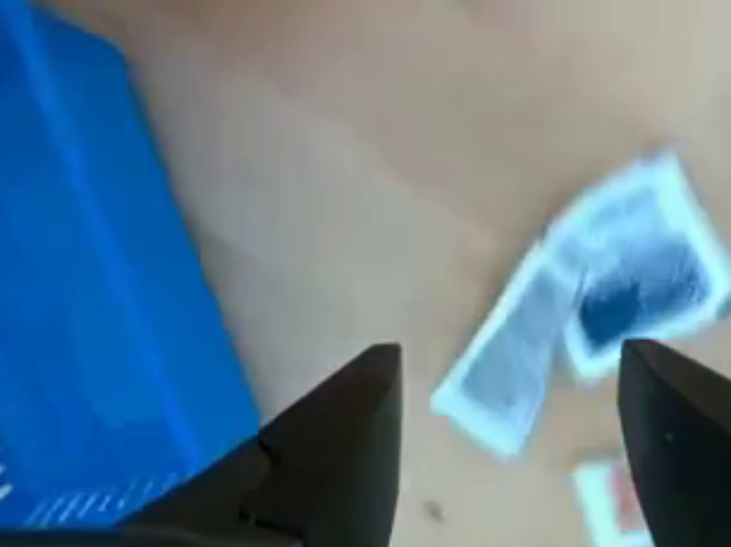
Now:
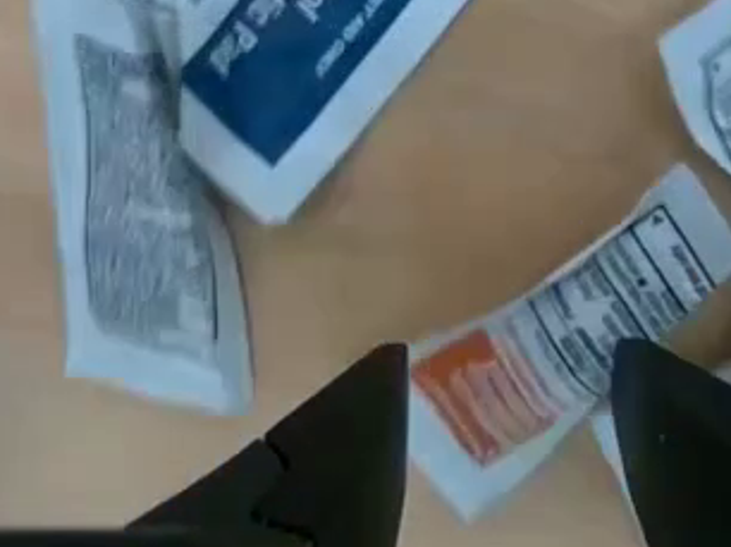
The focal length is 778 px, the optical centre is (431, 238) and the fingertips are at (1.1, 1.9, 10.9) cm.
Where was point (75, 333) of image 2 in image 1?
[446, 385]
